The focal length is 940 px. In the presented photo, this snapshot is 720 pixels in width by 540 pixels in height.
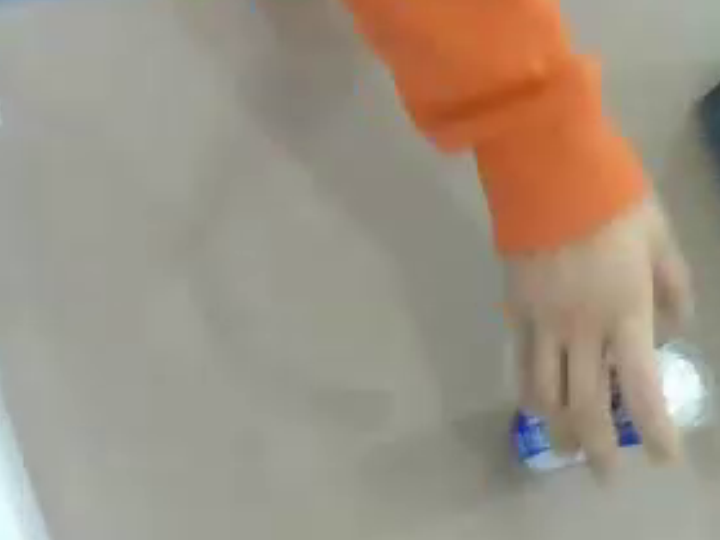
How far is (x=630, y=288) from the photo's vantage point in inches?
16.99

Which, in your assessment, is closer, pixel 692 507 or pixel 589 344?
pixel 589 344

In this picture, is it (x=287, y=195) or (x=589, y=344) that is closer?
(x=589, y=344)

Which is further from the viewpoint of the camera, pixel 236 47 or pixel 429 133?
pixel 236 47

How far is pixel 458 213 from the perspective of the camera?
0.61 meters

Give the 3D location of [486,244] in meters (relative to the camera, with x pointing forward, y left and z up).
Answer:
(0.611, -0.082, 0.017)

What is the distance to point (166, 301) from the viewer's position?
1.700 ft

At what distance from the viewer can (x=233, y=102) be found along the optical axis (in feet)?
1.89

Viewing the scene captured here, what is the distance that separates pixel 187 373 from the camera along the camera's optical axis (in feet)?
1.67

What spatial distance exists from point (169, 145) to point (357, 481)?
8.82 inches

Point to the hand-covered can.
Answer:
[535, 437]

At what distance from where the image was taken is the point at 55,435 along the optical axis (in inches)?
18.54

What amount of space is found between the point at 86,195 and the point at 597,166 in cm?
28.3

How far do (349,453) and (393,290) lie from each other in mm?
106

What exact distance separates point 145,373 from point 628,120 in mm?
415

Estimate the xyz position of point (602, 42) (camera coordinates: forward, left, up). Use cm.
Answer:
(71.5, -19.0, 18.2)

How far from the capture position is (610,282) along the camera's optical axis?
0.43m

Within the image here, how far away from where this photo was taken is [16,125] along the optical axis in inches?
20.33
